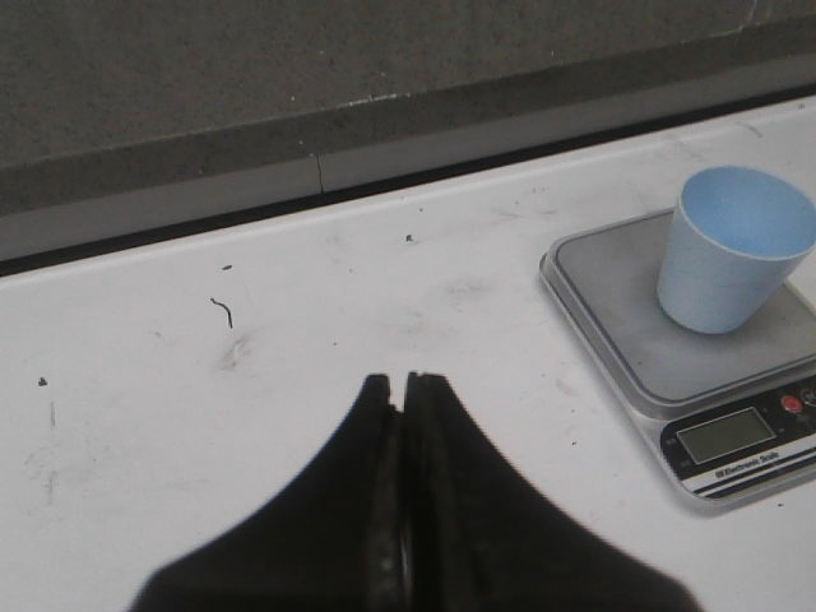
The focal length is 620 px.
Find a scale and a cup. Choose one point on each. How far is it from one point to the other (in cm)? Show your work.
Scale: pixel (721, 404), depth ≈ 38.3 cm
Cup: pixel (743, 226), depth ≈ 37.6 cm
Offset in the image plane ≈ 10.8 cm
Depth offset = 38.3 - 37.6 = 0.7 cm
Distance = √(offset in the image plane² + depth offset²) = √(10.8² + 0.7²) = 10.8 cm
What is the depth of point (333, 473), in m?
0.083
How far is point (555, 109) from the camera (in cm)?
54.6
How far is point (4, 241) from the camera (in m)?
0.484
